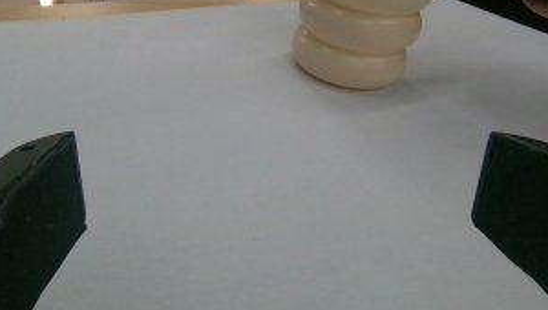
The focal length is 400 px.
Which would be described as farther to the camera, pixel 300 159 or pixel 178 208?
pixel 300 159

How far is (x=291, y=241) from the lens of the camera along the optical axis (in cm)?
20.2

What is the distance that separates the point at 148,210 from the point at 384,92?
0.777 ft

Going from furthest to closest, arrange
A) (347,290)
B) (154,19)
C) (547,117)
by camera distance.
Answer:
(154,19) → (547,117) → (347,290)

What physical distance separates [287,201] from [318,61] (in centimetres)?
15.4

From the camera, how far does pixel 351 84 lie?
13.24 inches

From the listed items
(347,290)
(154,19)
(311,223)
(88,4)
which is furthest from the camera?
(88,4)

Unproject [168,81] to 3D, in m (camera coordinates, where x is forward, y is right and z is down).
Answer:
(0.305, -0.083, -0.058)

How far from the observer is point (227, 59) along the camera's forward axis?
354mm

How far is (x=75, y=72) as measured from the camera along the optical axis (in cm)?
29.2

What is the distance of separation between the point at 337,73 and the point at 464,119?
11.1 centimetres

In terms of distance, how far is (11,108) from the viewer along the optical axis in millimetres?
243

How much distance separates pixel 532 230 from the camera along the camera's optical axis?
8.9cm

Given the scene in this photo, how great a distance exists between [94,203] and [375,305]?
143mm

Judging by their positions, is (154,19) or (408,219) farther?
(154,19)

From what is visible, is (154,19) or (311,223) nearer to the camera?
(311,223)

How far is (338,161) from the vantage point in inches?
10.30

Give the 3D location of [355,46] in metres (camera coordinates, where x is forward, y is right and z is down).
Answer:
(0.318, 0.064, -0.086)

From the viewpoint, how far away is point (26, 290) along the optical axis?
2.60 inches

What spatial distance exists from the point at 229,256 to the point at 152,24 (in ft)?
0.95

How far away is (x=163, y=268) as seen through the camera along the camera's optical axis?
0.17 metres

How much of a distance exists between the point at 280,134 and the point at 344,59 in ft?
0.32

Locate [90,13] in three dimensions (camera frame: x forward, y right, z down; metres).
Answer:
(0.390, -0.191, -0.147)
